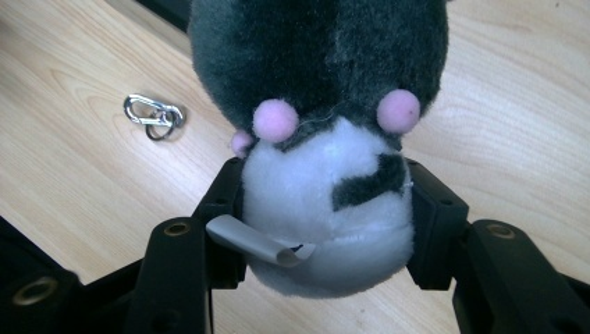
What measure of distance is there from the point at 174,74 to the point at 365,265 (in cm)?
23.5

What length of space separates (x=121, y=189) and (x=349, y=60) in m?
0.253

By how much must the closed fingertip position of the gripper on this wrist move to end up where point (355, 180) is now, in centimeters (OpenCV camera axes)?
(0.5, -0.3, -4.2)

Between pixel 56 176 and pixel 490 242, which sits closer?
pixel 490 242

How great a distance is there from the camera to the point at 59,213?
0.878 ft

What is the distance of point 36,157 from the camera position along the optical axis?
27.2 cm

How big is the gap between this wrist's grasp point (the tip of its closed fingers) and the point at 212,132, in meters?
0.156

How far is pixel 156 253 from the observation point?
0.061m

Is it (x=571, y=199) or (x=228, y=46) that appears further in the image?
(x=571, y=199)

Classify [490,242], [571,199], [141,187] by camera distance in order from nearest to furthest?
[490,242]
[571,199]
[141,187]

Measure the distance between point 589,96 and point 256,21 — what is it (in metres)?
0.250

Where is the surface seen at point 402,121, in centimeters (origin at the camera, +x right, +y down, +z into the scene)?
(2.4, -1.0, 6.8)

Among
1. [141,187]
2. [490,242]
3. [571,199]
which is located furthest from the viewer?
[141,187]

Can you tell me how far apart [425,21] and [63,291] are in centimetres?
8.9

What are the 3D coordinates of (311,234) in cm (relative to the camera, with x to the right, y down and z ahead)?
(0.4, 1.6, 7.1)

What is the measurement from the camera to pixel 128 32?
0.843 feet

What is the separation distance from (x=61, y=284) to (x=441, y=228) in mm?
81

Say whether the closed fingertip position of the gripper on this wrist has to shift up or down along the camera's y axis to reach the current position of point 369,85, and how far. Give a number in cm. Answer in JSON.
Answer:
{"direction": "up", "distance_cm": 2.5}

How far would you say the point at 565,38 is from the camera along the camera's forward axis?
20.6 cm

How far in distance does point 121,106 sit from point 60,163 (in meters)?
0.078

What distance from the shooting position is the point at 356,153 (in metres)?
0.070

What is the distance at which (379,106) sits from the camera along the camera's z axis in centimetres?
7.0

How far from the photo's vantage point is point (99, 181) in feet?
0.856

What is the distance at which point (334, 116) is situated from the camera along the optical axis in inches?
2.78

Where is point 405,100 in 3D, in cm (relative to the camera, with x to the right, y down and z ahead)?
(2.5, -1.5, 6.7)

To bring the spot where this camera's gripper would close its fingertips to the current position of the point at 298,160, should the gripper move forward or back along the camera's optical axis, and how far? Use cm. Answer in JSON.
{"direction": "back", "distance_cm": 4.0}

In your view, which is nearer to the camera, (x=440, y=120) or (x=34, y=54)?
(x=440, y=120)
